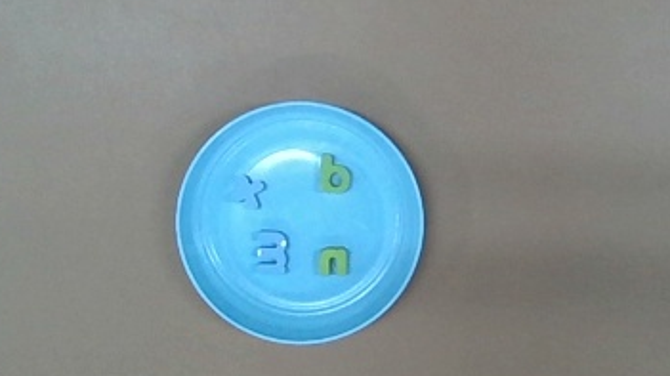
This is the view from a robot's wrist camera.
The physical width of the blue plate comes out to 19.9 centimetres.
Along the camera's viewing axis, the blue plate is 61.8 centimetres out.
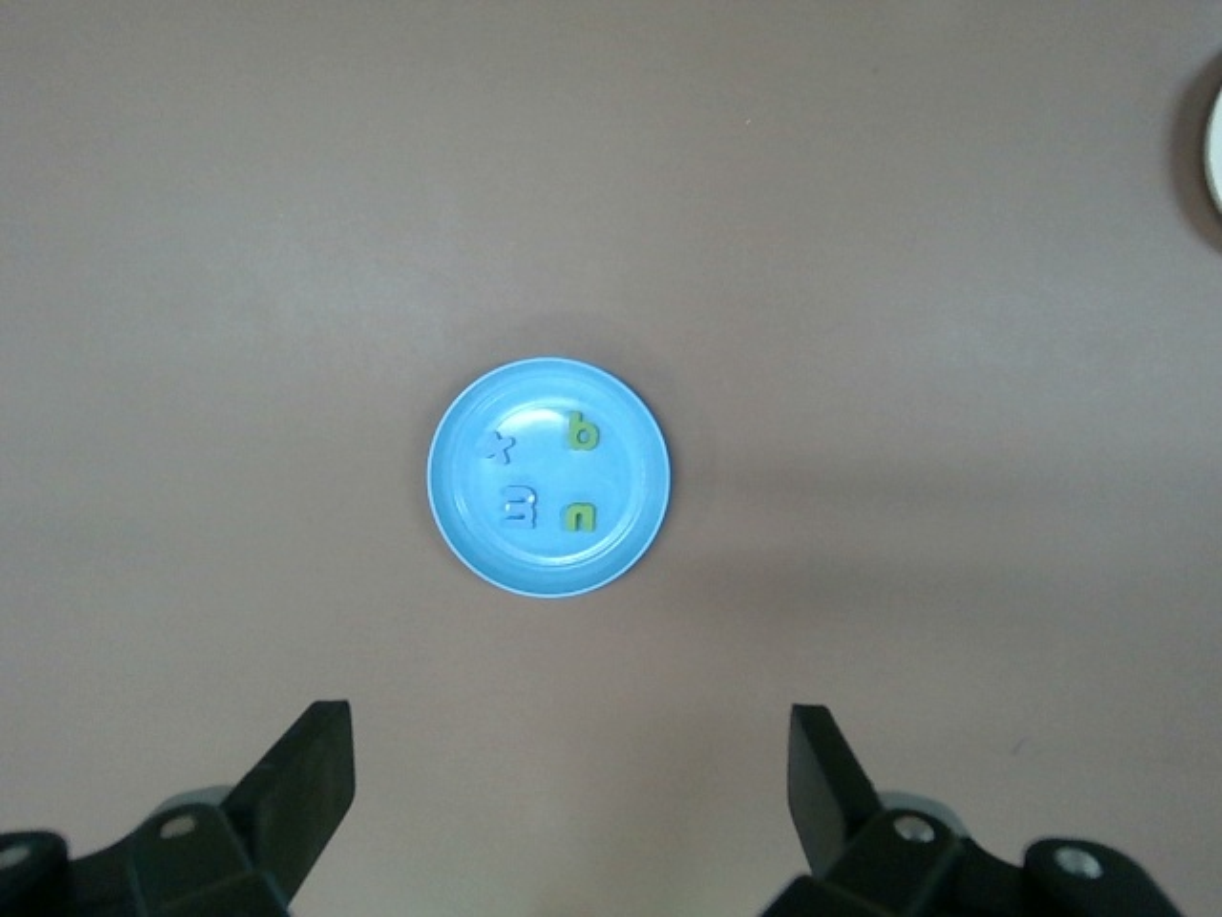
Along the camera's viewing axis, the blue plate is 62.9 centimetres out.
